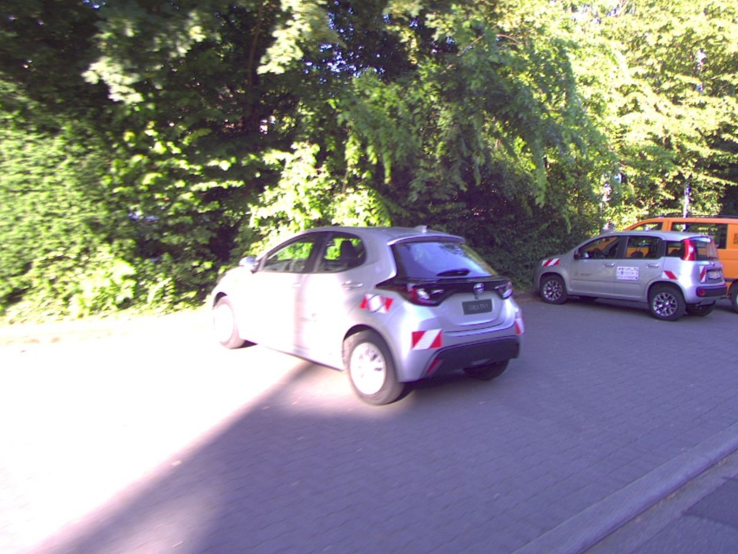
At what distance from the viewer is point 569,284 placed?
12369mm

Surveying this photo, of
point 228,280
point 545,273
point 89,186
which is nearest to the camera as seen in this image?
point 228,280

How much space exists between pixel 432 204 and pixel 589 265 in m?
3.44

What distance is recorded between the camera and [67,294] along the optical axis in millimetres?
7711

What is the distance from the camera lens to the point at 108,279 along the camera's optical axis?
25.0 ft

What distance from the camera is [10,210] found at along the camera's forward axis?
6.88 m

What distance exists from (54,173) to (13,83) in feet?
3.72

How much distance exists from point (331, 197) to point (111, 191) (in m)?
3.94

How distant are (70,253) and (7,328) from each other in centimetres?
116

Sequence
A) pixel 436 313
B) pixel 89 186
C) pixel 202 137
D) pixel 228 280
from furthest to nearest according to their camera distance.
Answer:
1. pixel 202 137
2. pixel 89 186
3. pixel 228 280
4. pixel 436 313

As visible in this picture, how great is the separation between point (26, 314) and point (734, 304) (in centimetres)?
1386

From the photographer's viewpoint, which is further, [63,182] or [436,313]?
[63,182]

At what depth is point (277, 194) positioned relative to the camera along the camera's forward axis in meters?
10.2

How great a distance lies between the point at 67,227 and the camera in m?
7.36

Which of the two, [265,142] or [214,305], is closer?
[214,305]

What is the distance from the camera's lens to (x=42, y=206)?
711cm

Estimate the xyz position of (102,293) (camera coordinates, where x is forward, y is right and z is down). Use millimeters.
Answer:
(7784, -3627, 216)

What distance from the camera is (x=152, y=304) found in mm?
8269

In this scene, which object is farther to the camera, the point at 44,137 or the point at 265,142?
the point at 265,142

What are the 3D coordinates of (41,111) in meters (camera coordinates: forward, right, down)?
(7.24, -4.24, -2.06)

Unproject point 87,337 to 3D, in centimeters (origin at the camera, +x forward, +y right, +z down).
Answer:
(694, -341, 70)

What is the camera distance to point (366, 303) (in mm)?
5167

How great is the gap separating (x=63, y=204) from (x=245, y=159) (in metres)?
2.72
